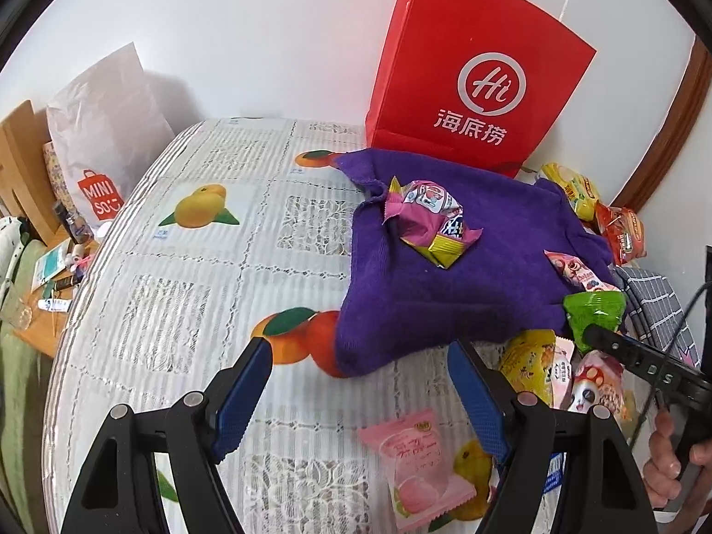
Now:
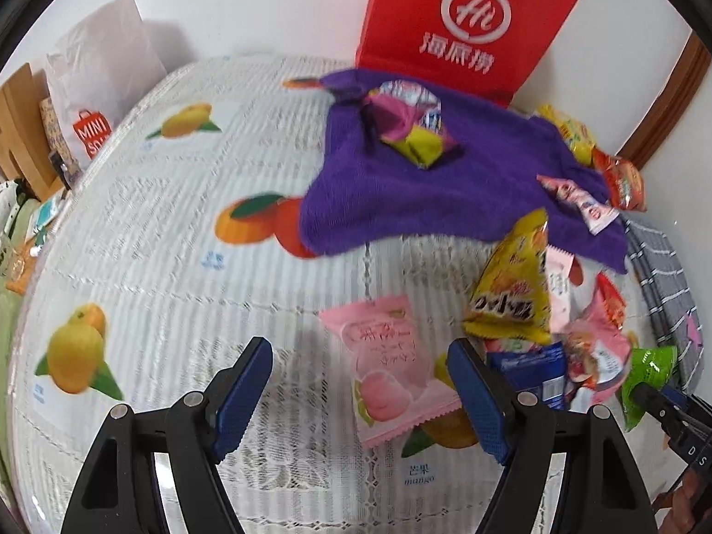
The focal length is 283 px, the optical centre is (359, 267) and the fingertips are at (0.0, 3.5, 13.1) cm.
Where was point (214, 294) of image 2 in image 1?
[260, 415]
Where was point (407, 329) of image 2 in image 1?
[433, 440]
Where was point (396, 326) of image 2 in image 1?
[424, 440]
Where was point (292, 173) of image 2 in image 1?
[318, 283]
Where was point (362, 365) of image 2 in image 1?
[399, 475]
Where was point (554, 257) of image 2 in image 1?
[559, 347]
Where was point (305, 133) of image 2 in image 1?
[325, 230]
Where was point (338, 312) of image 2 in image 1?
[375, 430]
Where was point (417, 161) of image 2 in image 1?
[438, 263]
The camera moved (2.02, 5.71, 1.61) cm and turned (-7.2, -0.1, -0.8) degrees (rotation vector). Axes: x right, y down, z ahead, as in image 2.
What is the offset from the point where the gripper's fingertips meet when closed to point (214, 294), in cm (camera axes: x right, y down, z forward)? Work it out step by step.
Same point in image 1: (260, 415)
Lens distortion: too large to triangulate
Depth ~ 15.0 cm
Right of the camera ~ -8.5 cm
Down from the camera ~ 1.6 cm
From the fingertips = (right, down, depth) - fingertips = (-8.5, 1.6, 15.0) - (0.0, 3.5, 13.1) = (-8.5, -1.9, 1.9) cm
Would closing now pinch that exact spot? no
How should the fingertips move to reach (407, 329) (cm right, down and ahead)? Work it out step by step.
Same point in image 1: (433, 440)
Lens distortion: too large to triangulate
Depth ~ 14.5 cm
Right of the camera ~ 2.6 cm
Down from the camera ~ 3.3 cm
From the fingertips = (right, down, depth) - fingertips = (2.6, 3.3, 14.5) - (0.0, 3.5, 13.1) = (2.6, -0.2, 1.4) cm
Would closing now pinch that exact spot? maybe
